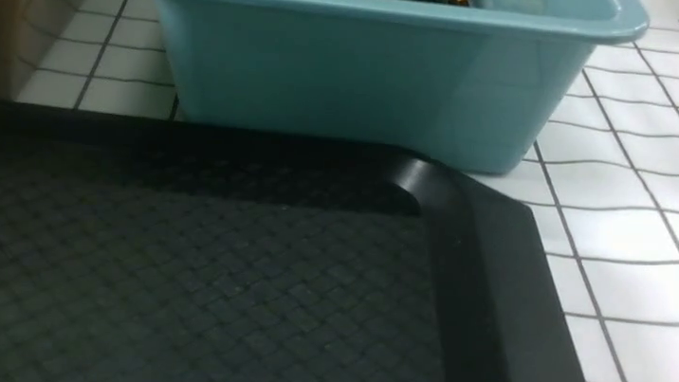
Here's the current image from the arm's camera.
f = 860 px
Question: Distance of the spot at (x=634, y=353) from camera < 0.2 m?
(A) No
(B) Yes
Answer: A

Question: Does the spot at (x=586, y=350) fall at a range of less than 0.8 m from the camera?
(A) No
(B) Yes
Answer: B

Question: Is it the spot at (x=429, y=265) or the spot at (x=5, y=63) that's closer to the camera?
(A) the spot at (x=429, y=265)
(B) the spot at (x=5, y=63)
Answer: A

